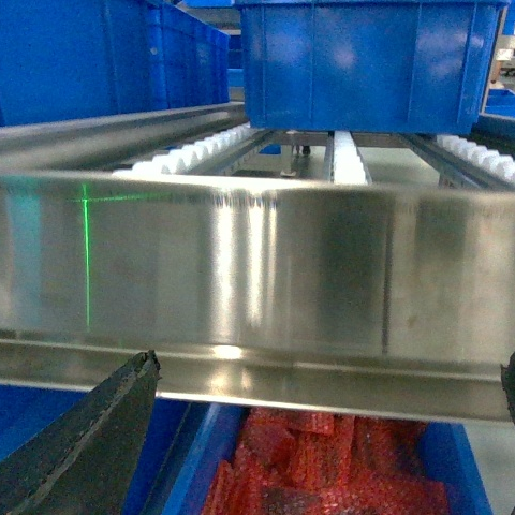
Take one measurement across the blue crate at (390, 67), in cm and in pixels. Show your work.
Physical size: about 33.9 cm
Edge pixels: (244, 67), (489, 67)
Apparent size = 489 - 244 = 245 px
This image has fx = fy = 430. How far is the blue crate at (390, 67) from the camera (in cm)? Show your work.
Distance from the camera = focal length * physical size / apparent size = 430 * 33.9 / 245 = 59.5 cm
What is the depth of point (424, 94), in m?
0.593
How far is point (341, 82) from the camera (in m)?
0.601
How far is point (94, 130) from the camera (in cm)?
38.3
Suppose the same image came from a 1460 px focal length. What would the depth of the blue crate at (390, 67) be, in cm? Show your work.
Distance from the camera = focal length * physical size / apparent size = 1460 * 33.9 / 245 = 202.0 cm
